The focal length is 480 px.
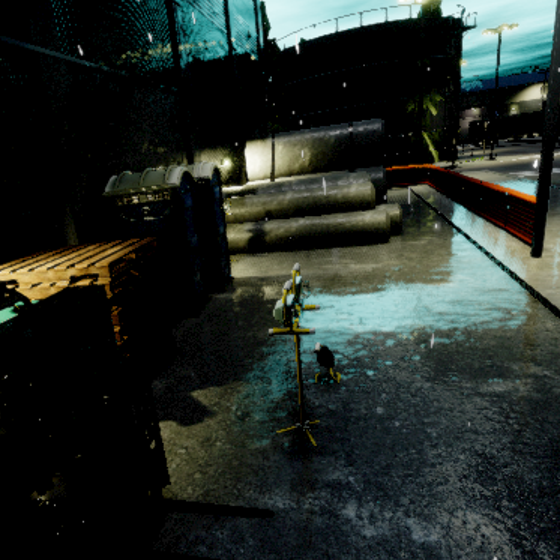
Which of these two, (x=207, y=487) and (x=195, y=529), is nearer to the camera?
(x=195, y=529)

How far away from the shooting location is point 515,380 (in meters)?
6.29

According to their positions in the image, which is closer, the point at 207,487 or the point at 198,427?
the point at 207,487

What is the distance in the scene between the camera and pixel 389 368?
6.85 metres

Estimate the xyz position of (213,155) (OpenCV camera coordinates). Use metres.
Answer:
(-2.74, -4.80, 19.55)

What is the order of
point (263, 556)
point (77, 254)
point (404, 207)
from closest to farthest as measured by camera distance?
point (263, 556)
point (77, 254)
point (404, 207)

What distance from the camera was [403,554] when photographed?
142 inches

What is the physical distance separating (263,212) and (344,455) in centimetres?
1201

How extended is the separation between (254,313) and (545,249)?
702cm

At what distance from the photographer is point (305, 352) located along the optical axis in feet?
25.1

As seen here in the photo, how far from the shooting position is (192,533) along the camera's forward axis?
3859mm

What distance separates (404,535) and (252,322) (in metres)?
5.83

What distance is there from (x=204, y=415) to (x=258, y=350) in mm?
2135

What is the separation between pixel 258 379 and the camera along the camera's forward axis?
6797 millimetres

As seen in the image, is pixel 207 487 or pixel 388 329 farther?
pixel 388 329

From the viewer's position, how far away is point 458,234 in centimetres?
1562

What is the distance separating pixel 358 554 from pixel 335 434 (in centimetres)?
173

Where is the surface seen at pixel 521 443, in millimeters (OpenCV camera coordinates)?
(2362, 1655, 4973)

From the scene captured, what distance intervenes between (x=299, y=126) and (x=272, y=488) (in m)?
50.0

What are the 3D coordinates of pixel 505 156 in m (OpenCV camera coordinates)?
(19.91, -10.70, 48.79)

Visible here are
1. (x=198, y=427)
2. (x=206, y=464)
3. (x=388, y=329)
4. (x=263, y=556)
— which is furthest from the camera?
(x=388, y=329)

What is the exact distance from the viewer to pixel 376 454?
490 cm

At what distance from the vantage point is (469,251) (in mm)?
13359
